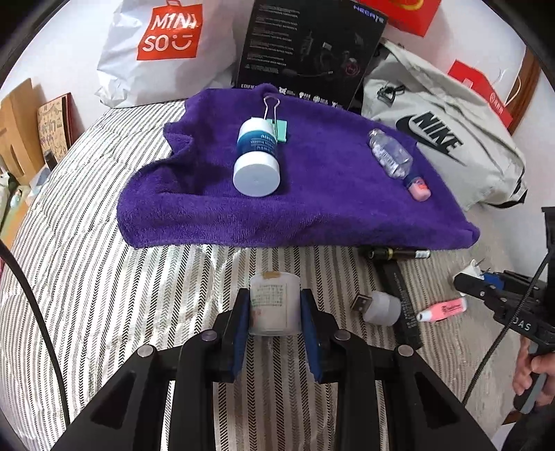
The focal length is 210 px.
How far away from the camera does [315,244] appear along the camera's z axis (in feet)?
0.518

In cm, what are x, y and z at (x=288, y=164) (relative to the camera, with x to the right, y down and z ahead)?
(1.4, -7.6, 20.3)

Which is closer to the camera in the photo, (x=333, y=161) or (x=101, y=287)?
(x=101, y=287)

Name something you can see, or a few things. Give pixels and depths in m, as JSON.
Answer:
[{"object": "white labelled plastic jar", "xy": [274, 305], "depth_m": 0.101}]

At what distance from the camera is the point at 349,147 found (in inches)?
10.12

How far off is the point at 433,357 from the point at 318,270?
0.136m

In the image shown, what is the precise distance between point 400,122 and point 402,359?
0.378m

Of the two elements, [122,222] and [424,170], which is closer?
[122,222]

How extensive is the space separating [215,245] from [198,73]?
267mm

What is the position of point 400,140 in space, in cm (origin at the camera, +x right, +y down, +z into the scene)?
(20.8, -16.7, 28.0)

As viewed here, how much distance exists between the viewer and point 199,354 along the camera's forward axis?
0.065 metres

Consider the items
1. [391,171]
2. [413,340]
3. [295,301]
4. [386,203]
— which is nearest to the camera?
[295,301]

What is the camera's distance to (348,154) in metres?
0.244

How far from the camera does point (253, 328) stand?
3.99 inches

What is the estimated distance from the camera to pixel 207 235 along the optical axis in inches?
5.21

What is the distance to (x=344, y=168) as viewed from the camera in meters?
0.223

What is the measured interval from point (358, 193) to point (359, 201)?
12 millimetres

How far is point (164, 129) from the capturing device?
0.138 metres
